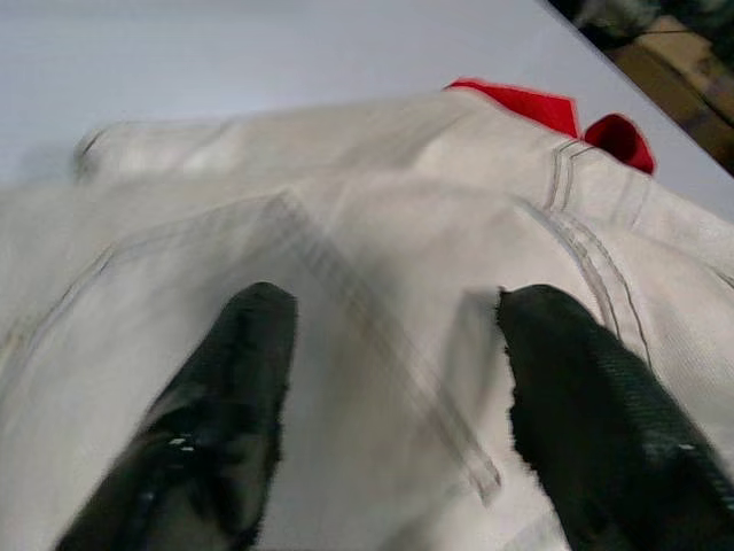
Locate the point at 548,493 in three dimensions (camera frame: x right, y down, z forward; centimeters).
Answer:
(3.0, 3.7, 7.7)

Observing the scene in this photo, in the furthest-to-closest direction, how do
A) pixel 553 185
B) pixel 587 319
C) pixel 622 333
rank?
1. pixel 553 185
2. pixel 622 333
3. pixel 587 319

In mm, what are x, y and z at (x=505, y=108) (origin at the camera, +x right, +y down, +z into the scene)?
(71, -82, 236)

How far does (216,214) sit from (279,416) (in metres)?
0.110

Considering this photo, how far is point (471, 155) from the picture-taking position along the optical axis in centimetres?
17.7

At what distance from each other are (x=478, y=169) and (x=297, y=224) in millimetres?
70

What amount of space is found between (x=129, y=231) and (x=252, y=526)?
0.127 metres

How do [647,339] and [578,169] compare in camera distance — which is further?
[578,169]

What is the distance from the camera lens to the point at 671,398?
0.212ft

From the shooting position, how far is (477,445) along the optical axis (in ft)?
0.332

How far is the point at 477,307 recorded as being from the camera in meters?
0.116

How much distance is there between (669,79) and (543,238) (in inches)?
50.63

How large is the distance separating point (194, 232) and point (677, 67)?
132.1cm

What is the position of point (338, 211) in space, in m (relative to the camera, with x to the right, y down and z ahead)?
(-0.009, -0.019, 0.151)

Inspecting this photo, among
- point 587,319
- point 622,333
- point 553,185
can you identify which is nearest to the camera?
point 587,319

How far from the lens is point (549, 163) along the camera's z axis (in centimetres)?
17.5

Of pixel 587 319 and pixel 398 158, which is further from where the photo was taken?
pixel 398 158

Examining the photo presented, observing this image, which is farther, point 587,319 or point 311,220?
point 311,220

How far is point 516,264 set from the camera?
0.415 feet

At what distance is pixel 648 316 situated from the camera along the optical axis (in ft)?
0.398

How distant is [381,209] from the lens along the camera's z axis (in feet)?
0.490

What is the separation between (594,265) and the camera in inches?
5.12

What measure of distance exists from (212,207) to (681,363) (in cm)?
15.4
